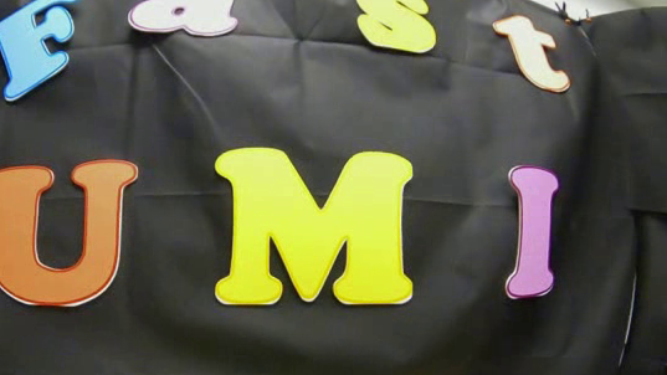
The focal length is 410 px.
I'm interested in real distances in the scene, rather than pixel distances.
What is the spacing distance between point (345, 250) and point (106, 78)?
59.2 cm

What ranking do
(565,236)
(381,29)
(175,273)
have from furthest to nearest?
(381,29) > (565,236) > (175,273)

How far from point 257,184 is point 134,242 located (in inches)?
9.28

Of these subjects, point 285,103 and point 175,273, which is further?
point 285,103

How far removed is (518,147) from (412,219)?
352 mm

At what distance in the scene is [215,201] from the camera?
64.9 cm

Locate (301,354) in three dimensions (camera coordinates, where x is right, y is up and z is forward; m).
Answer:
(-0.046, -0.310, 0.601)

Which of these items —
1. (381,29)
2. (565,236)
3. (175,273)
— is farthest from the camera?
(381,29)

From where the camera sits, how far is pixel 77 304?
531 mm

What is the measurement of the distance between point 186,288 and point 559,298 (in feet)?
2.333

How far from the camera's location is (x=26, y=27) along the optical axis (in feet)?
2.191

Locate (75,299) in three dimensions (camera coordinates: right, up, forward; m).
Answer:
(-0.426, -0.195, 0.531)

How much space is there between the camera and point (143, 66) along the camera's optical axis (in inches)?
27.68

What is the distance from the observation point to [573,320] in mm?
658

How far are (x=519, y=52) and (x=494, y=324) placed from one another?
829 millimetres

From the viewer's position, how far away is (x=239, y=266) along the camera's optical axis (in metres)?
0.617

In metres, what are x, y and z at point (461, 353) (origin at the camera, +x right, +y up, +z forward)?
(0.260, -0.330, 0.670)

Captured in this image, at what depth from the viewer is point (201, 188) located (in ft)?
2.133

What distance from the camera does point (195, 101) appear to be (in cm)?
69.6

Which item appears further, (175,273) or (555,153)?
(555,153)

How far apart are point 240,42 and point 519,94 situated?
65.1 cm

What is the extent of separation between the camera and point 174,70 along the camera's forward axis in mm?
711

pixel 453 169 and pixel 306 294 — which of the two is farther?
pixel 453 169
